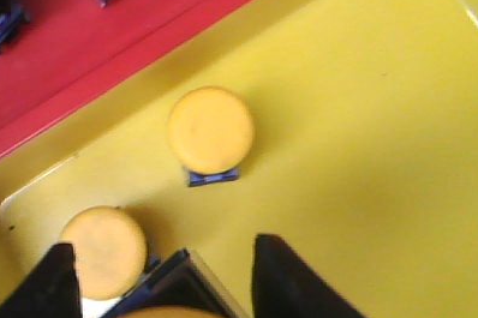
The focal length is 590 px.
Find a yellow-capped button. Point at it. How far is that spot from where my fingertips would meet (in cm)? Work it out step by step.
Where the fingertips would meet: pixel (172, 284), depth ≈ 11.7 cm
Yellow-capped button: pixel (210, 131), depth ≈ 25.2 cm
Forward = object depth - fingertip depth = 25.2 - 11.7 = 13.5 cm
Right of the fingertips ≈ 1.7 cm
Down from the fingertips ≈ -2.9 cm
Distance = √(forward² + right² + down²) = √(13.5² + 1.7² + (-2.9)²) = 13.9 cm
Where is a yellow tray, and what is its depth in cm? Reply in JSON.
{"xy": [389, 66], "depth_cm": 32.8}
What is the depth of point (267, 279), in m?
0.102
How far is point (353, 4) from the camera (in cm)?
33.7
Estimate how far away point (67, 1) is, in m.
0.352
